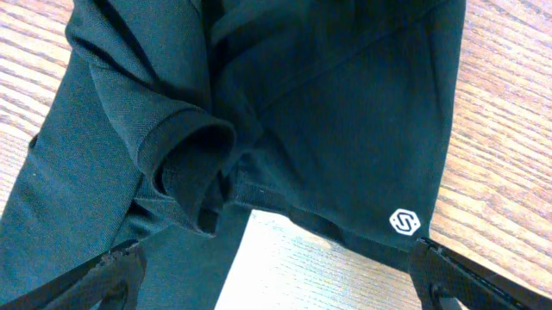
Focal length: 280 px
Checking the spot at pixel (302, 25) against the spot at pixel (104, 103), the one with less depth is the spot at pixel (104, 103).
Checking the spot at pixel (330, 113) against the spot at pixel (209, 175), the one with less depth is the spot at pixel (209, 175).
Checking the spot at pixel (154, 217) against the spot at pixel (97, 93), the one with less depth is the spot at pixel (97, 93).
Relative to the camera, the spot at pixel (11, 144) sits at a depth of 187 mm.
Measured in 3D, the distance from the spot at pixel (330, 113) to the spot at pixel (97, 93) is 133 mm.
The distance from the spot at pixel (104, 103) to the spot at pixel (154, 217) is 76 mm.
